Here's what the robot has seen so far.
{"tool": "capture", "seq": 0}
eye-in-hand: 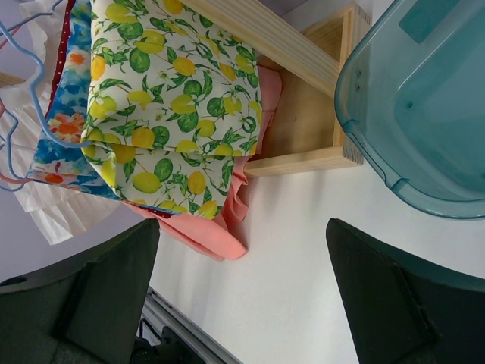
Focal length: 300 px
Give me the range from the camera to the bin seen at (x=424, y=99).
about 367 millimeters

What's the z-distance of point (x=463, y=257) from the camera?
about 304 millimeters

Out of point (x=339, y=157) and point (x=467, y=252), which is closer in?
point (x=467, y=252)

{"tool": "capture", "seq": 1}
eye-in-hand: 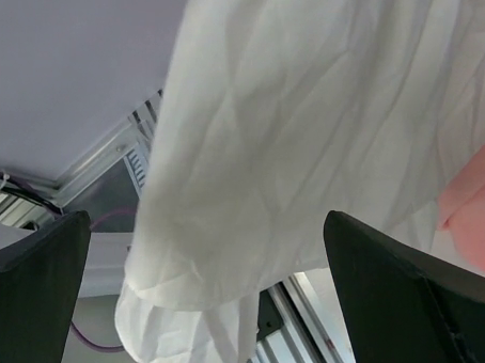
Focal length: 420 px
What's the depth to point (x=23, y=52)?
about 499 millimeters

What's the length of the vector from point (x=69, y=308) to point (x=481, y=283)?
about 111 millimeters

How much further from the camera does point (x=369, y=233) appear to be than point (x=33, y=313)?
about 20 millimeters

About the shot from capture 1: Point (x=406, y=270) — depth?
about 94 millimeters

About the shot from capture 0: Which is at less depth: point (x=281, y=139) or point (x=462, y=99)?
point (x=462, y=99)

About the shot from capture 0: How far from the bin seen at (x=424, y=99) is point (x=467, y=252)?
about 187 millimeters

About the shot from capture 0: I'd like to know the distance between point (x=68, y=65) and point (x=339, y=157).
about 338 millimeters

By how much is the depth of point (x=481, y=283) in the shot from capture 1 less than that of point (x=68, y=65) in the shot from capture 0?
228 millimeters

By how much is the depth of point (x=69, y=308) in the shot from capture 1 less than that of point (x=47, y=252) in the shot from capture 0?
642 millimeters

